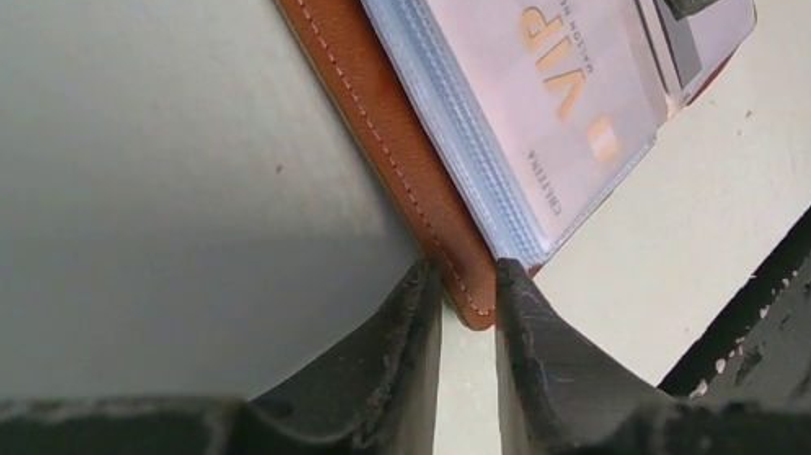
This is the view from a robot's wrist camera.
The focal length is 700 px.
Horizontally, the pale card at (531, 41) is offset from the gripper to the right.
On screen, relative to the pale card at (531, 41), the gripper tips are lower.
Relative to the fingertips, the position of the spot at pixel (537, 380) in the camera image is lower.
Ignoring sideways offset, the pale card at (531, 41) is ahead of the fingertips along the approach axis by 4.1 cm.
